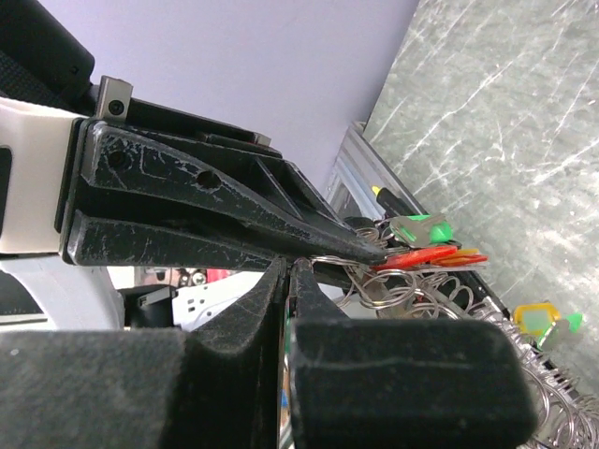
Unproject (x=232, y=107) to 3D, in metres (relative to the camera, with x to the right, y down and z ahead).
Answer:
(-0.118, -0.184, 0.588)

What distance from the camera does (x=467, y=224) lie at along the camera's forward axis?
1.448 feet

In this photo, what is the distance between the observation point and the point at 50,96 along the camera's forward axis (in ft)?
0.596

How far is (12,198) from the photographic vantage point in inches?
5.44

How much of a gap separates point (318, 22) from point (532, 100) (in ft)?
1.049

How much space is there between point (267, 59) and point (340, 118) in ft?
0.567

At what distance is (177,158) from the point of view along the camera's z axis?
0.140 metres

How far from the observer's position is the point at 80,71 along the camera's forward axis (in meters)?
0.188

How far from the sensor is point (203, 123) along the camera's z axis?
0.180 meters

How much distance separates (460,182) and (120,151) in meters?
0.412

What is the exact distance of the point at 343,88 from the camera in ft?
2.050

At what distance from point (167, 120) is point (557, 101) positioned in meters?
0.361

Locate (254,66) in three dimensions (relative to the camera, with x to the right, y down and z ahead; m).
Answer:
(-0.079, -0.235, 0.556)

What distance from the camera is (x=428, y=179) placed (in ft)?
1.647

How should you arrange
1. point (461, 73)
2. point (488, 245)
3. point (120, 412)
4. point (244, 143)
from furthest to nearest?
point (461, 73), point (488, 245), point (244, 143), point (120, 412)

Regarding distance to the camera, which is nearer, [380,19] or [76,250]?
[76,250]

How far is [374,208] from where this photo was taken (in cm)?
60.1

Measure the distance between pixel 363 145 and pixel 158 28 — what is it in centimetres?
35.5

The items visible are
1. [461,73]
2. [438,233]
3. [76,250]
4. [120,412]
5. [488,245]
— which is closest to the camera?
[120,412]

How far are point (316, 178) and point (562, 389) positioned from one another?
0.520m

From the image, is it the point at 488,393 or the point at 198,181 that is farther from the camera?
the point at 198,181

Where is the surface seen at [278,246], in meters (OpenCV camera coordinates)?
(-0.012, 0.011, 0.161)

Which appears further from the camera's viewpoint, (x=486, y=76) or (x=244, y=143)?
(x=486, y=76)
